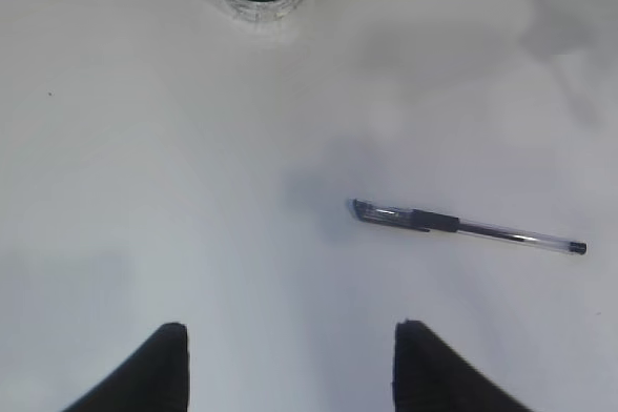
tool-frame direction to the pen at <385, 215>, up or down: down
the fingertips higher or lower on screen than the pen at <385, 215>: lower
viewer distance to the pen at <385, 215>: 33.0 cm
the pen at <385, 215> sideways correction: 6.2 cm right
